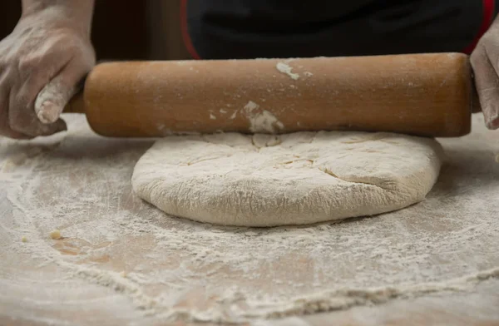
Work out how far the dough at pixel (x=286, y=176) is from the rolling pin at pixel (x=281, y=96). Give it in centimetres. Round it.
10cm
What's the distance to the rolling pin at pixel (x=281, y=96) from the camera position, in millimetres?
635mm
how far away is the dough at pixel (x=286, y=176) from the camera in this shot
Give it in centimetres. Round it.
56cm
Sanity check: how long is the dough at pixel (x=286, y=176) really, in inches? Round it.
8in
